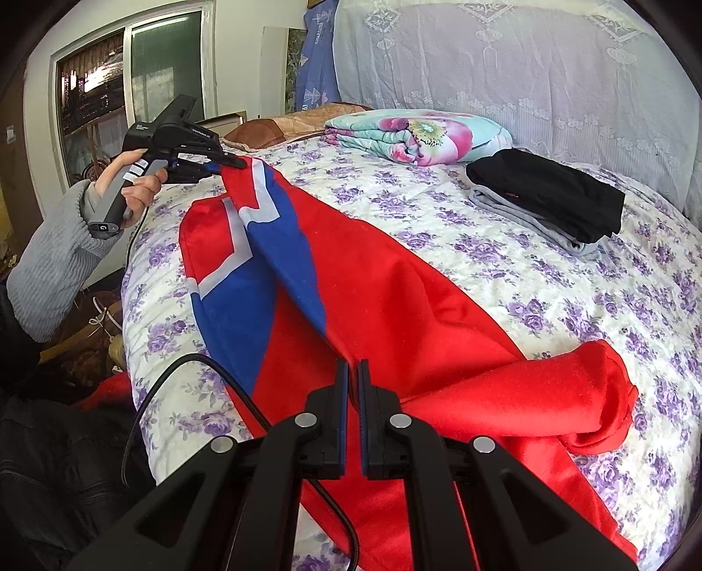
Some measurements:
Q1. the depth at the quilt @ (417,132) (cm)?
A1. 48.4

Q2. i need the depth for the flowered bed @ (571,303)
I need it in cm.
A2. 22.6

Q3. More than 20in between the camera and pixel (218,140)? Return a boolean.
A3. false

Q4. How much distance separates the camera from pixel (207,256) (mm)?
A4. 260

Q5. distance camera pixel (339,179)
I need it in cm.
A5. 43.3

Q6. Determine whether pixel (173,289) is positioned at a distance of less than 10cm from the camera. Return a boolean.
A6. false

